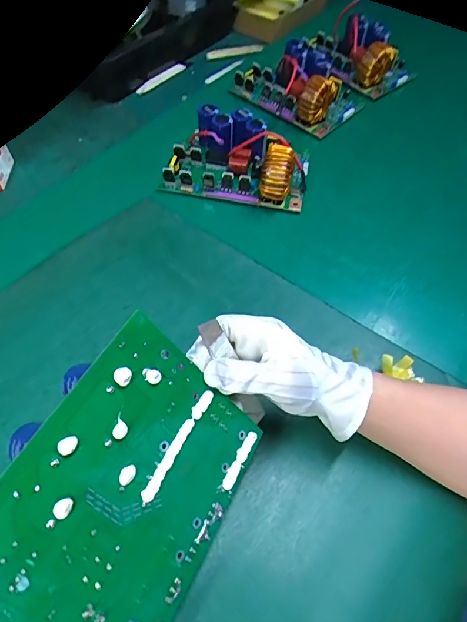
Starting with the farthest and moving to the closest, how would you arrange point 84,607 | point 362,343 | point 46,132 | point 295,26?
point 295,26
point 46,132
point 362,343
point 84,607

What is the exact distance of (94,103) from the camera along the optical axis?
67.5 cm

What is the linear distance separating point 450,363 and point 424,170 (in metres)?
0.52

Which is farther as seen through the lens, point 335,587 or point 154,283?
point 154,283

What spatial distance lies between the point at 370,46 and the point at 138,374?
26.85 inches

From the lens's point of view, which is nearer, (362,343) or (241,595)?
(241,595)

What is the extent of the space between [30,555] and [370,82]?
77.1 cm

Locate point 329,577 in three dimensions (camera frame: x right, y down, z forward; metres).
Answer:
(0.075, 0.208, 0.327)

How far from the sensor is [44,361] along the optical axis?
42.3cm

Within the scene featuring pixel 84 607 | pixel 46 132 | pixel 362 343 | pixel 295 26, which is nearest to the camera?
pixel 84 607

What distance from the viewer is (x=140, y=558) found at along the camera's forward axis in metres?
0.25

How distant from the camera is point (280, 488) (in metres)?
0.36

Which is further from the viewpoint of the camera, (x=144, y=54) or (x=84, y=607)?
(x=144, y=54)

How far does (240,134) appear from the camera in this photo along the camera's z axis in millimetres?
575

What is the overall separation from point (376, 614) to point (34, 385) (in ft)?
1.16

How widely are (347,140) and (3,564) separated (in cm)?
82.0

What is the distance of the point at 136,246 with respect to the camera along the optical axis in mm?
503

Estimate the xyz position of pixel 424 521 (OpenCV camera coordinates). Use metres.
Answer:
(0.161, 0.177, 0.351)

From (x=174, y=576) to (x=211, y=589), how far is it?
82 millimetres

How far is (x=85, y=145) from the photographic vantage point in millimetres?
605

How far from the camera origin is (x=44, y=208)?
0.55 meters

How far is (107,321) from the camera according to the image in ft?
1.48

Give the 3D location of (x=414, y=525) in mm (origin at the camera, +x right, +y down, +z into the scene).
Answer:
(151, 179, 349)
